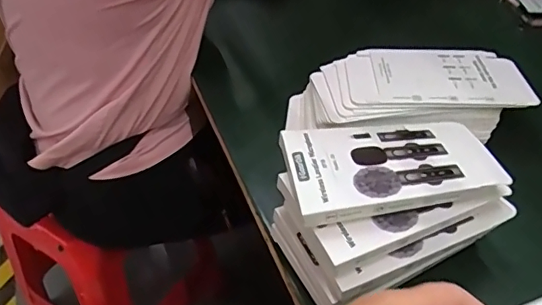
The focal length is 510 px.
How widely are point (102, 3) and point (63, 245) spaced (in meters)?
0.456

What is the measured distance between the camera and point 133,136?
28.77 inches

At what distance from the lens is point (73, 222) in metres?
0.813

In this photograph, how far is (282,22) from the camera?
92.7cm

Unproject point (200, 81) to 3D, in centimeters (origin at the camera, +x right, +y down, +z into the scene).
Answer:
(-10.0, -10.1, 72.2)

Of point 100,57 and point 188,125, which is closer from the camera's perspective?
point 100,57

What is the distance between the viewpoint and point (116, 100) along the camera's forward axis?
66.4 cm

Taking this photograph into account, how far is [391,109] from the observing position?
0.535m

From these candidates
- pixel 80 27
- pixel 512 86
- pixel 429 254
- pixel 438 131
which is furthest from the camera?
pixel 80 27

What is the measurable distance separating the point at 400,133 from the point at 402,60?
0.606 ft

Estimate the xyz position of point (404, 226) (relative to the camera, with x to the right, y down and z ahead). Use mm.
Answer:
(103, 57, 392)

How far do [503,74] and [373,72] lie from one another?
0.147 metres

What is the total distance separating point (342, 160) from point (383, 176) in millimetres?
37

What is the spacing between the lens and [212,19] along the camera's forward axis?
0.881 meters

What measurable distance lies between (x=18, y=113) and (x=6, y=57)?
1.932ft

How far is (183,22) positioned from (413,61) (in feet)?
0.978

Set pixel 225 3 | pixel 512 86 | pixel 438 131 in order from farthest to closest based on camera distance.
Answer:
pixel 225 3
pixel 512 86
pixel 438 131

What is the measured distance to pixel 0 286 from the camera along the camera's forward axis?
1344 mm

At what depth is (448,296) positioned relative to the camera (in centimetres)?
28.2

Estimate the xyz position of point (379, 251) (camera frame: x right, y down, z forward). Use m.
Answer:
(0.082, 0.075, 0.384)

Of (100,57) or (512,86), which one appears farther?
(100,57)

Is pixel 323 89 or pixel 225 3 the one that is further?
pixel 225 3

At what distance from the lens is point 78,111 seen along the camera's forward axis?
0.672 m
